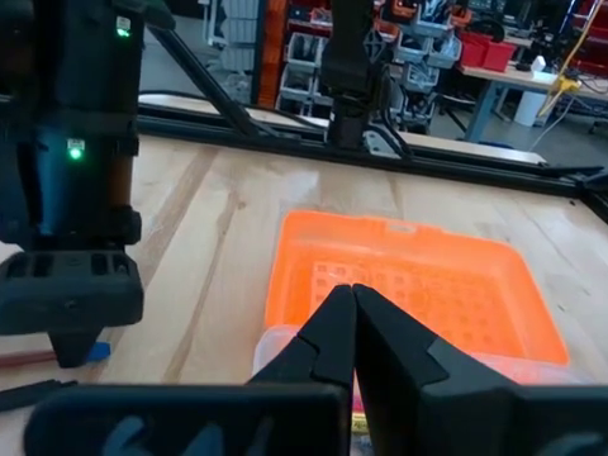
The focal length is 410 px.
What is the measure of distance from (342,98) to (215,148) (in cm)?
18.2

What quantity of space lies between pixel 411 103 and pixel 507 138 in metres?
1.521

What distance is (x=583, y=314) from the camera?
36.8 cm

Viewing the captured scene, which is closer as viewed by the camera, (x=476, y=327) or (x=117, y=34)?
(x=117, y=34)

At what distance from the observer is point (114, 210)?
0.211m

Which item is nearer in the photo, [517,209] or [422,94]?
[517,209]

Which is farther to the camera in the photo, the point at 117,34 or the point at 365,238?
the point at 365,238

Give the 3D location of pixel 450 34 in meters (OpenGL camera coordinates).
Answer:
(0.668, 0.882, -1.851)

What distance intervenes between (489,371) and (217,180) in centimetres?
44.3

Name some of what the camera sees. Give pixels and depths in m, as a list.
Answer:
- orange perforated tray (411, 285): 0.358 m

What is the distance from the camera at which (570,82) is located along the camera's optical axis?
1.912 m

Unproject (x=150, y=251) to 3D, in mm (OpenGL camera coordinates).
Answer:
(-133, -20, -356)

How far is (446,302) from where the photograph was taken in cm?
34.7

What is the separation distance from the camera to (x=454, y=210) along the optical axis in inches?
19.71

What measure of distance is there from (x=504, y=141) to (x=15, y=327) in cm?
341.9

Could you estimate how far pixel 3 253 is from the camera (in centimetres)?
32.6

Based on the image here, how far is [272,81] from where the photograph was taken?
223.6 cm

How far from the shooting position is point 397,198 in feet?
1.669
